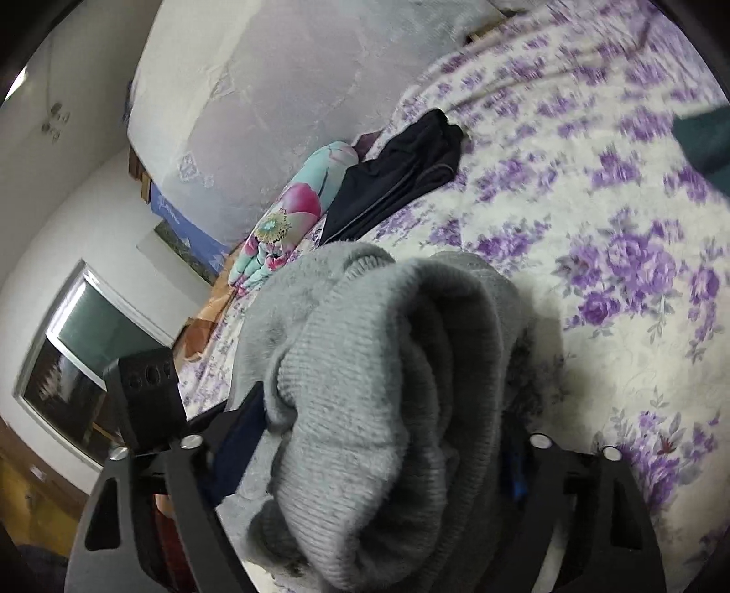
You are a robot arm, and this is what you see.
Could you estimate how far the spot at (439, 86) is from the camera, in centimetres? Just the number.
42.6
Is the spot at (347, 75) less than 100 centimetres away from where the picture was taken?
yes
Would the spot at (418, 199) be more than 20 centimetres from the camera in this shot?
yes
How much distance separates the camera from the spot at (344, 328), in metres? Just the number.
0.074
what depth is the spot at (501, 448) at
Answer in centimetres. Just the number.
7.8
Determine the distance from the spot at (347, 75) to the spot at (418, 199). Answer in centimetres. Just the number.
54.4
